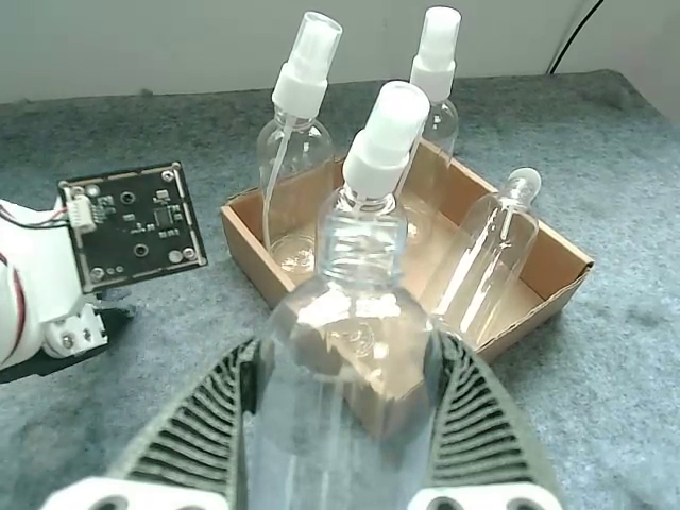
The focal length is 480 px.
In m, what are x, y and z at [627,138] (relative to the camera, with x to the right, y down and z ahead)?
(0.257, -0.109, 0.450)

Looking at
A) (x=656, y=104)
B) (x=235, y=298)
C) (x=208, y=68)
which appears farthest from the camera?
(x=656, y=104)

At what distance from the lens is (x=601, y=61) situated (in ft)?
1.762

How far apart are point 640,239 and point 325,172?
248 millimetres

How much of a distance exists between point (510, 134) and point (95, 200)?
14.79 inches

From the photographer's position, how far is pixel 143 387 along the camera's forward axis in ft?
0.793

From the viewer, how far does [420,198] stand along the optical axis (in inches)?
12.20

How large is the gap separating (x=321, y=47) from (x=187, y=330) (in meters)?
0.165

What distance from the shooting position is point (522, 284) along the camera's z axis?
308mm

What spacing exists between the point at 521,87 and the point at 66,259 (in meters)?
0.468

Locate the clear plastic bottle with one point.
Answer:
(345, 320)

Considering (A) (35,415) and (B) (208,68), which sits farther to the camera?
(B) (208,68)

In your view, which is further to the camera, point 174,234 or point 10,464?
point 10,464

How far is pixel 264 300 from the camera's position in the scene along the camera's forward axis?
0.937ft

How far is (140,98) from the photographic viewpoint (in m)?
0.429

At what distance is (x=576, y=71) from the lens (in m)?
0.540

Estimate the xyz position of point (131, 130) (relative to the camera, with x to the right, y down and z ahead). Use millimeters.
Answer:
(-182, -103, 396)

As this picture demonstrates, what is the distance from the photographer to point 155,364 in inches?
9.88
